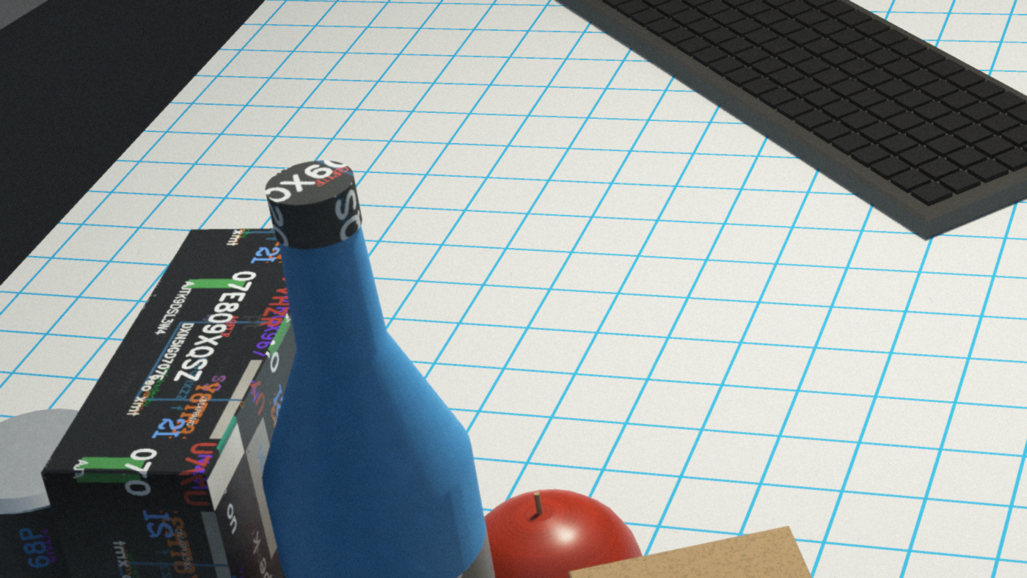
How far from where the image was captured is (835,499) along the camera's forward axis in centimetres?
109.9

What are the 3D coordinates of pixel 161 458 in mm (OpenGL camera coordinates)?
(-125, -60, -841)

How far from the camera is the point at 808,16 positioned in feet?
4.922

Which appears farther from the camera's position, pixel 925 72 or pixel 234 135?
pixel 234 135

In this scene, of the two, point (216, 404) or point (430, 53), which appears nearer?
point (216, 404)

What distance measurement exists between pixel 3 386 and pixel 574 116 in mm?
395

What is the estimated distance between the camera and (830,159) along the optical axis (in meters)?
1.348

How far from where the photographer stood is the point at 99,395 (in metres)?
0.883

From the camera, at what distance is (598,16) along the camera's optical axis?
155.8 centimetres

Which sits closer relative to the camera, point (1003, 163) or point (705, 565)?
point (705, 565)

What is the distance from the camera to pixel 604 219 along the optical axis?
4.428 feet

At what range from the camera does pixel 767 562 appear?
928 mm

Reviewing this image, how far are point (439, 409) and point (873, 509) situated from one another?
1.058 feet

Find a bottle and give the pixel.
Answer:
[359,414]

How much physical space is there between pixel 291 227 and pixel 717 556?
9.85 inches

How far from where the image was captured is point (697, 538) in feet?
3.570

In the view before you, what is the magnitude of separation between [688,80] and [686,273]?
22.2 centimetres

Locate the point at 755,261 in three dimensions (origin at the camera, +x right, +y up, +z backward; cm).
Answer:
(13.2, 1.5, -128.9)
